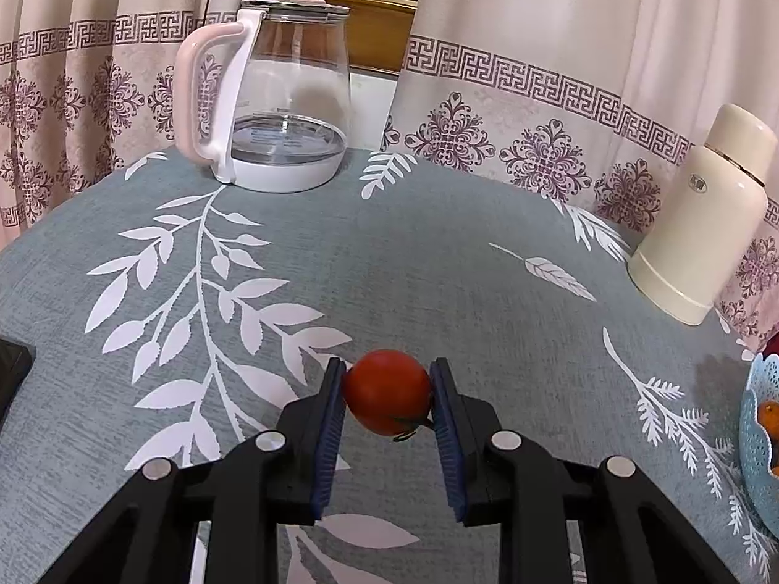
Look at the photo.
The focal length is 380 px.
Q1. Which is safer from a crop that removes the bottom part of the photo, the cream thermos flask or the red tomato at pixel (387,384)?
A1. the cream thermos flask

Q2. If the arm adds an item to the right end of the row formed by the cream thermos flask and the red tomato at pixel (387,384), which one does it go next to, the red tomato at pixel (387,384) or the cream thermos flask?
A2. the cream thermos flask

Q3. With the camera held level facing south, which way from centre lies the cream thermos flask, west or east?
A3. west

